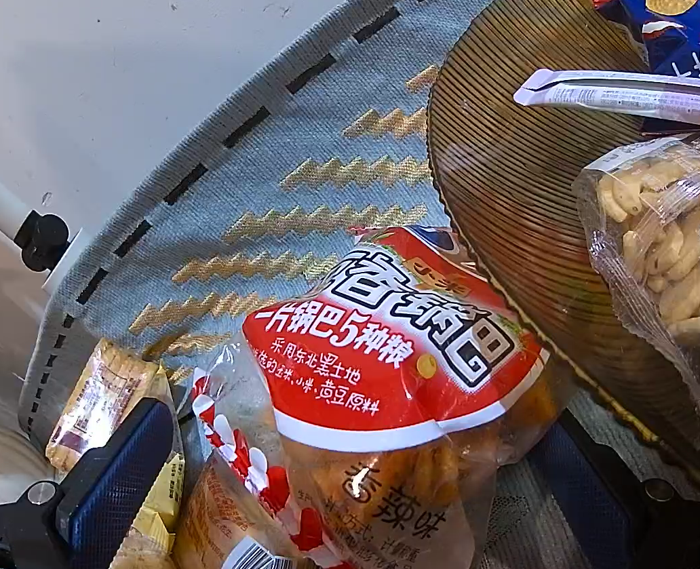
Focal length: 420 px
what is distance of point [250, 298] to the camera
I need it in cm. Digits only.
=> 22.2
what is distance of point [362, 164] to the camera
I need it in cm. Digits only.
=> 20.0
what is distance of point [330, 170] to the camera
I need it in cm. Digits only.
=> 20.1
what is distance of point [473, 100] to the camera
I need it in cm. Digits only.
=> 12.4
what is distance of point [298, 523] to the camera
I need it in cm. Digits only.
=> 7.5
